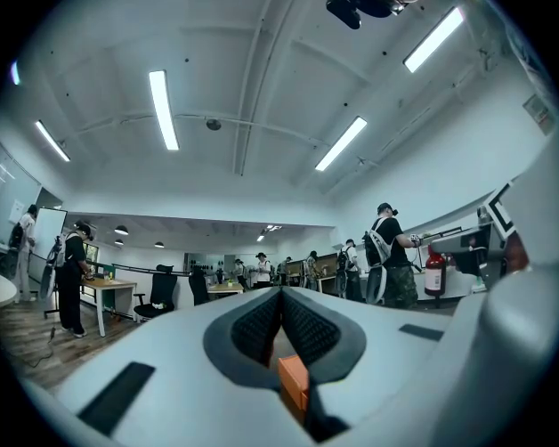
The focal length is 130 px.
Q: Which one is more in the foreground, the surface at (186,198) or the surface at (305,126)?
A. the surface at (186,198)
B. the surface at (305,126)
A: B
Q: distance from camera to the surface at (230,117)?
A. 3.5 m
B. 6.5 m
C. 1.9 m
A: C
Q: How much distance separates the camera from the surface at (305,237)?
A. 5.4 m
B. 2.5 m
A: A
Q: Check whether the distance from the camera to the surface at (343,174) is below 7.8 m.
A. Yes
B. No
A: A
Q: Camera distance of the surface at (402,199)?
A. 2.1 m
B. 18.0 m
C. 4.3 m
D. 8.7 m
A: A
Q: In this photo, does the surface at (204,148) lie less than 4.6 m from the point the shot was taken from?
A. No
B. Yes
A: B
